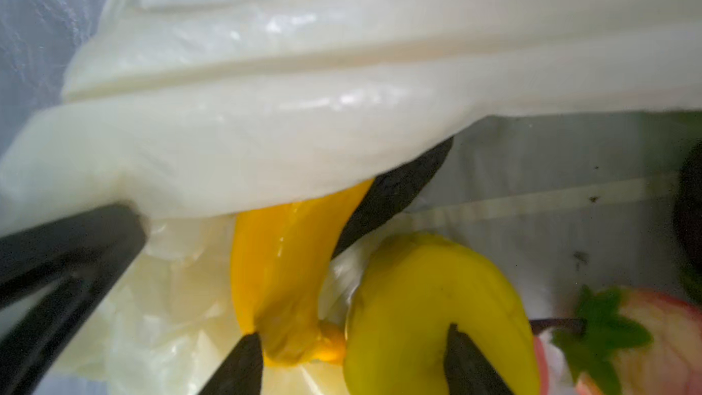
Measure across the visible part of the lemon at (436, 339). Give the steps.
True size ≈ 5.5 cm
Opposite edges: (351, 394), (515, 290)
Size in pixels = √((515 - 351)² + (394 - 290)²) = 194 px
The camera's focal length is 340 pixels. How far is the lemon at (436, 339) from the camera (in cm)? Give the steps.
Depth = focal length · true size / size in pixels = 340 · 5.5 / 194 = 9.6 cm
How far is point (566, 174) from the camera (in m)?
0.15
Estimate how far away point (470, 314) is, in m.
0.09
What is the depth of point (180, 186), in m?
0.08
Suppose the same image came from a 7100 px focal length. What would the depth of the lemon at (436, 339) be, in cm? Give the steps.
Depth = focal length · true size / size in pixels = 7100 · 5.5 / 194 = 201.3 cm
